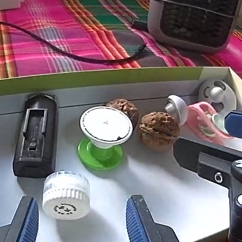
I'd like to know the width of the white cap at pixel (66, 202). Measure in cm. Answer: I'd say 2.6 cm.
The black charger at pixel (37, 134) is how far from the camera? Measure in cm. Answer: That's 17.8 cm.
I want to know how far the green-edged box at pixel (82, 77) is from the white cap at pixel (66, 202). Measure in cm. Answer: It comes to 10.5 cm.
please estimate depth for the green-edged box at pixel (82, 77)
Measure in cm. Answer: Its depth is about 21.0 cm.
